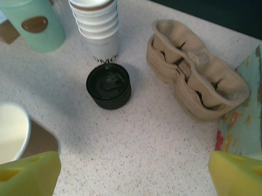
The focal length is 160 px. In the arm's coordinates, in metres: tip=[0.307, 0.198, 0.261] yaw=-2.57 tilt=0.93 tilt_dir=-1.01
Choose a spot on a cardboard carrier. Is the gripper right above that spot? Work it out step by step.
Cardboard carrier: pixel (196, 85)
Going straight down, the gripper lands at: (132, 175)
Error right in the image ≈ 0.113 m
Error up in the image ≈ 0.137 m
Image right, in the arm's axes = (cos(yaw), sin(yaw)) = (cos(-2.57), sin(-2.57)) = (-0.841, -0.541)
Image up, in the arm's axes = (-sin(yaw), cos(yaw)) = (0.541, -0.841)
Move = error right · image right + error up · image up = 0.113 · (-0.841, -0.541) + 0.137 · (0.541, -0.841) = (-0.021, -0.176) m
Goal = tip + move = (0.307, 0.198) + (-0.021, -0.176) = (0.286, 0.022) m
Distance to move = √((-0.021)² + (-0.176)²) = 0.177 m
Lined up (within 0.02 m)? 0.177 ≥ 0.02, so no
